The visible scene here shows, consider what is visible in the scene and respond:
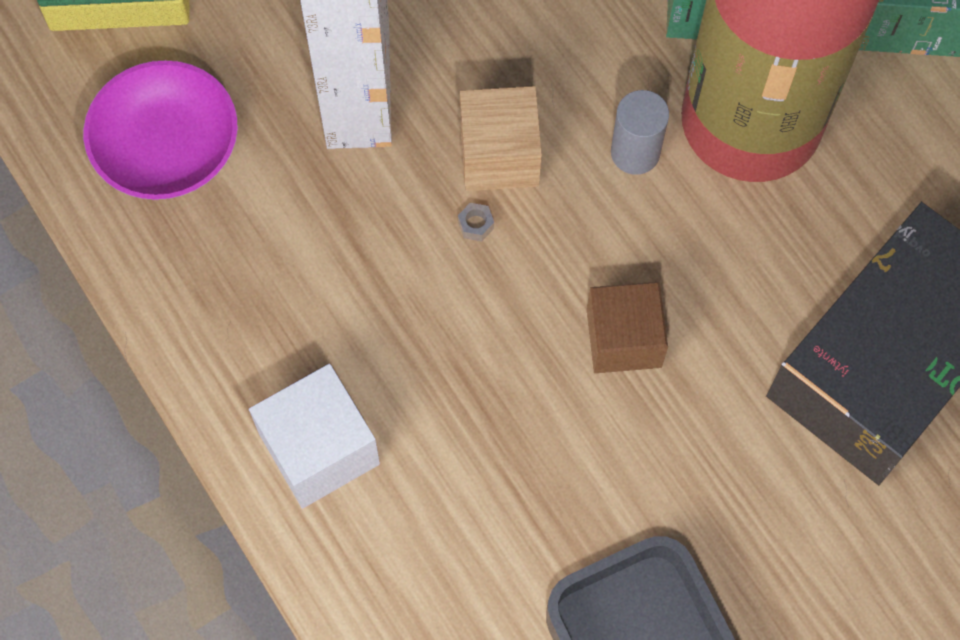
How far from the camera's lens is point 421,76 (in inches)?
43.89

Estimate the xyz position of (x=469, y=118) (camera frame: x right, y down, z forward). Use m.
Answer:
(-0.006, -0.118, 1.055)

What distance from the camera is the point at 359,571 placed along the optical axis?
1.008 m

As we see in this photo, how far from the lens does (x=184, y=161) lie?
42.92 inches

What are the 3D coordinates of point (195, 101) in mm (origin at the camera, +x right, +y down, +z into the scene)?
(-174, -134, 1100)

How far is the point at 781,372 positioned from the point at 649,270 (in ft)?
0.377

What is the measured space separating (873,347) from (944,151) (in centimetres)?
17.3

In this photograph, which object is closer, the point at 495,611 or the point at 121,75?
the point at 495,611

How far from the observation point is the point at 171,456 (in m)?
1.710

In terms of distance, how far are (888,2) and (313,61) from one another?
34.6cm

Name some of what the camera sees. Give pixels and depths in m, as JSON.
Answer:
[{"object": "box", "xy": [882, 350], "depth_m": 0.990}, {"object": "block", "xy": [500, 138], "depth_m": 1.051}]

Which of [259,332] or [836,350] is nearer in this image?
[836,350]

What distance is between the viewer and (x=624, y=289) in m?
1.024

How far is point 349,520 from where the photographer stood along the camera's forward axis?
1.018 metres

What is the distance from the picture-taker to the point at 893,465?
0.986 meters

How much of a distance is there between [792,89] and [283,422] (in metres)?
0.332

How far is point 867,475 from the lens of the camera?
102.4 cm

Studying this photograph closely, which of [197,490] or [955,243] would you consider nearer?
[955,243]
